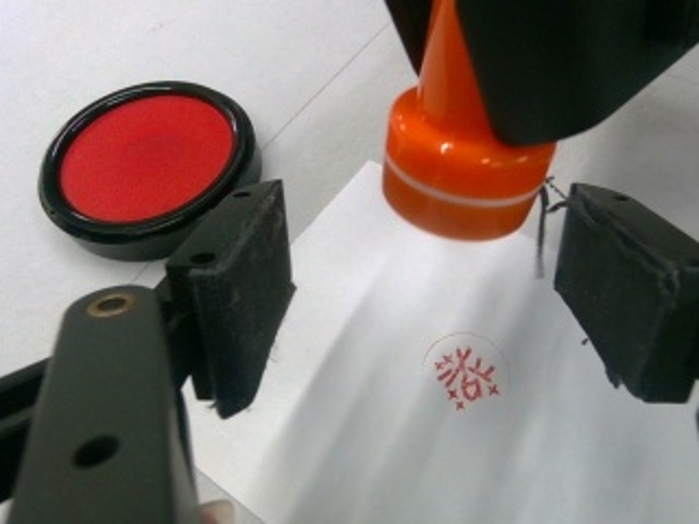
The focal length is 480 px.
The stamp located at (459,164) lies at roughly 2.7 inches from the camera.
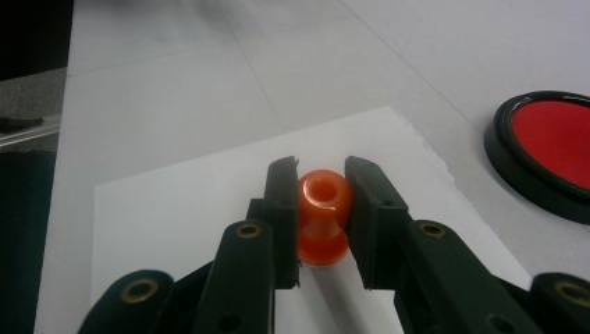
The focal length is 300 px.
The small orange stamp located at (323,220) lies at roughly 3.6 inches from the camera.
